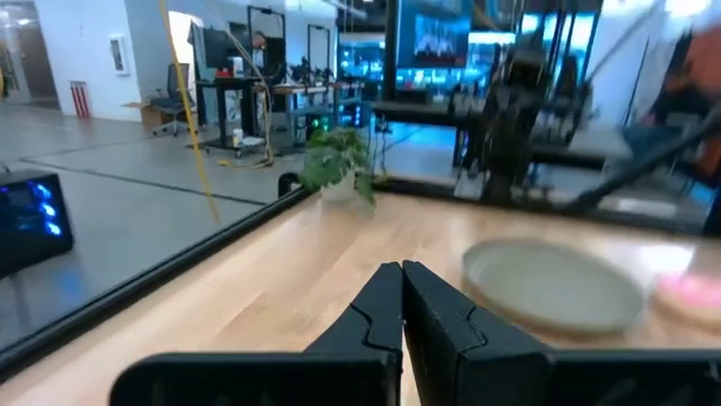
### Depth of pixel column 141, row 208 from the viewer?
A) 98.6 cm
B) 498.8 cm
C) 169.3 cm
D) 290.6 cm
D

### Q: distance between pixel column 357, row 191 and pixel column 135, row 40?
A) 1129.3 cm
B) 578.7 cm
B

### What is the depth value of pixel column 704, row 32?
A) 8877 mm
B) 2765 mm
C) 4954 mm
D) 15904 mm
B

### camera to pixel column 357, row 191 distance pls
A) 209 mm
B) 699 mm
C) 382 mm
B

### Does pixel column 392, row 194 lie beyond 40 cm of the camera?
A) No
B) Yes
B

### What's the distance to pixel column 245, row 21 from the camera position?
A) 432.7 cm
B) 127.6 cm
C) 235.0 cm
A

